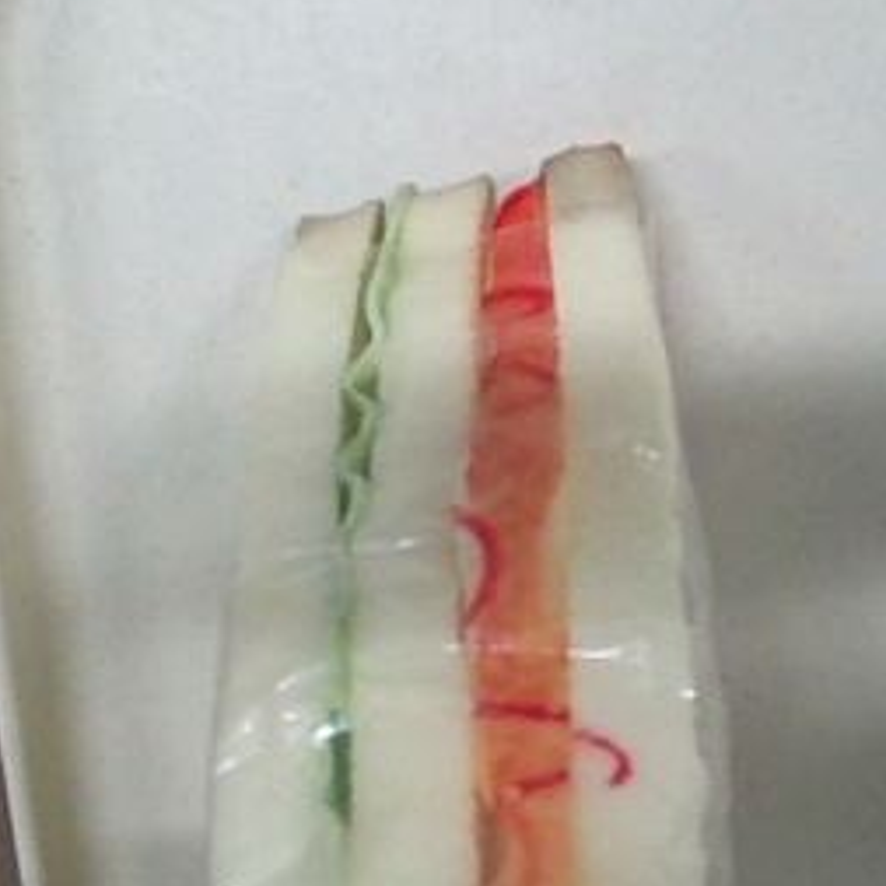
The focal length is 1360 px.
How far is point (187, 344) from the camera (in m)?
0.191
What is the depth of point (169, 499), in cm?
19.5
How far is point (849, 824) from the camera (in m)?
0.205
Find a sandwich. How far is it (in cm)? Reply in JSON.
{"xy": [467, 782], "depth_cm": 12.6}
